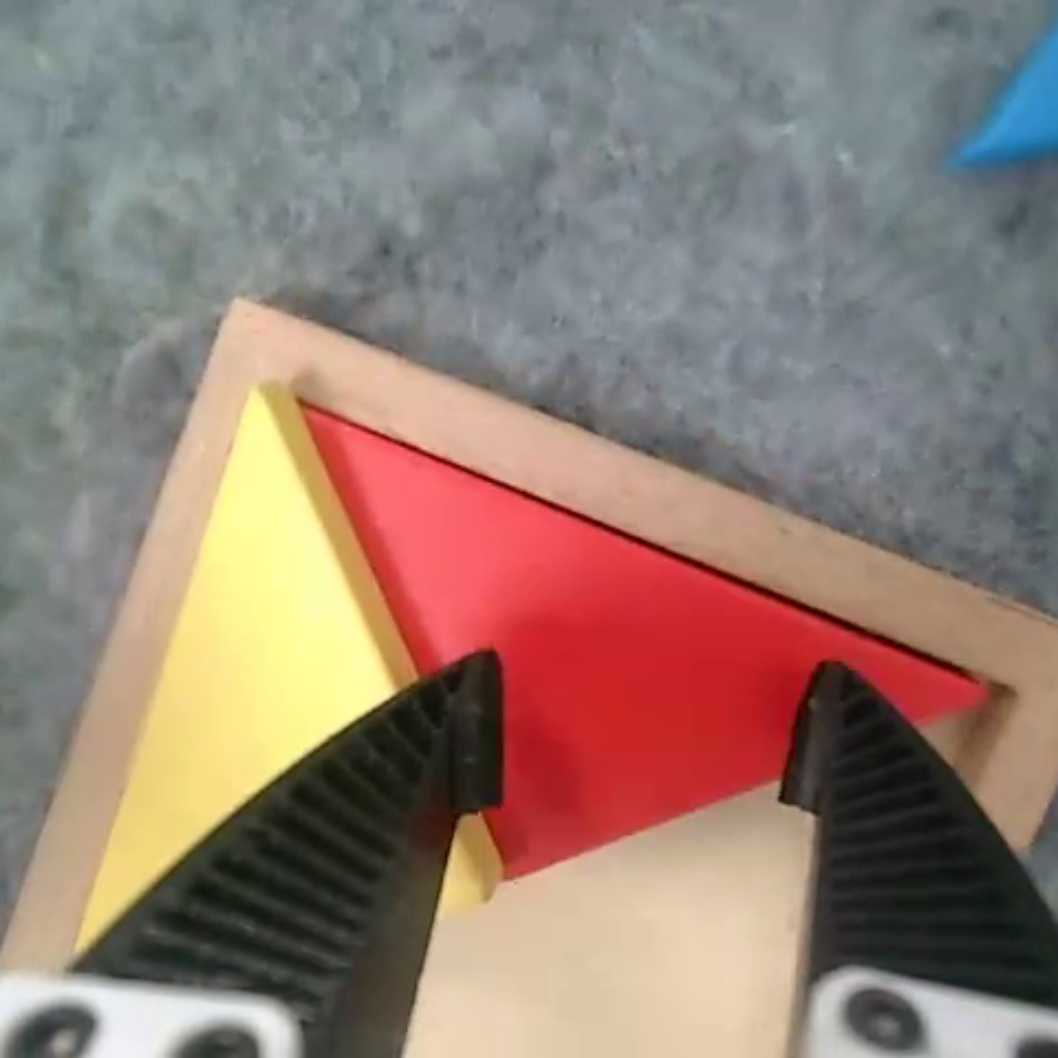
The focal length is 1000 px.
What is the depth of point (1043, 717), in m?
0.134
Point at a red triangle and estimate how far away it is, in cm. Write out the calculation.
Position in the image: (653, 671)
Edges: (513, 876), (647, 547)
Apparent size = sqrt((647 - 513)^2 + (876 - 547)^2) = 355 px
Real size ≈ 4.9 cm
Distance = focal length * real size / apparent size = 1000 * 4.9 / 355 = 13.8 cm
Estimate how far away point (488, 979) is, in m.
0.151
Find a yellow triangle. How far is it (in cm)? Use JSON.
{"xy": [287, 649], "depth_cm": 13.5}
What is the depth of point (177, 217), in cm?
13.9
